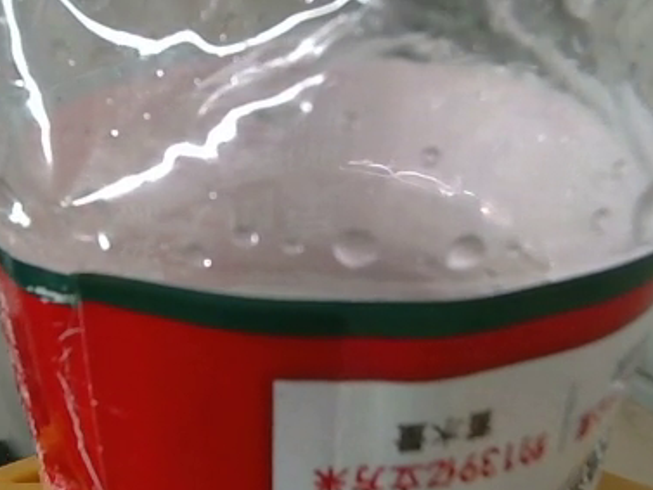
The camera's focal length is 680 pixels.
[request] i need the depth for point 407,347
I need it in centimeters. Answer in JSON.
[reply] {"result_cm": 4.6}
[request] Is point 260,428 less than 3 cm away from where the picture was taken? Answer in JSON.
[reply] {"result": false}
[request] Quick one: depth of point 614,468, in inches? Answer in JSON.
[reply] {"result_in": 25.7}
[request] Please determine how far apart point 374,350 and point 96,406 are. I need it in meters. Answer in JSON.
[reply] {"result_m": 0.021}
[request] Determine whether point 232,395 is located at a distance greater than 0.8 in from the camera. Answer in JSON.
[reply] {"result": true}
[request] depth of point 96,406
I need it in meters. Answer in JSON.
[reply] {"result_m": 0.050}
